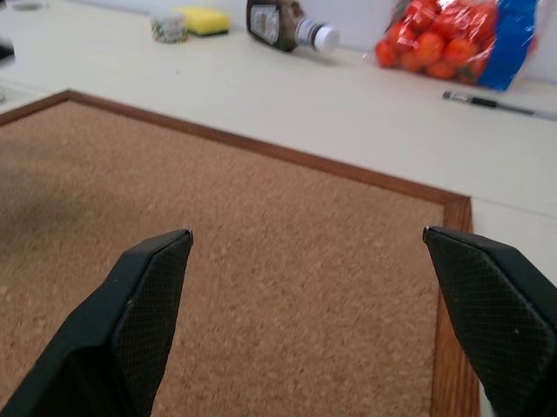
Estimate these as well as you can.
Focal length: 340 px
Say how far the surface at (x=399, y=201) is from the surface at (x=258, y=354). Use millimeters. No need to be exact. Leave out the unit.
151
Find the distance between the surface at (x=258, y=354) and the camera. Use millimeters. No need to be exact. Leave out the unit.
146
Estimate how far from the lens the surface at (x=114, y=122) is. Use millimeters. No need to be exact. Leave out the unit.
306
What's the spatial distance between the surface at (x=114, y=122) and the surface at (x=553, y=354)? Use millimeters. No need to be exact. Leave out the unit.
330
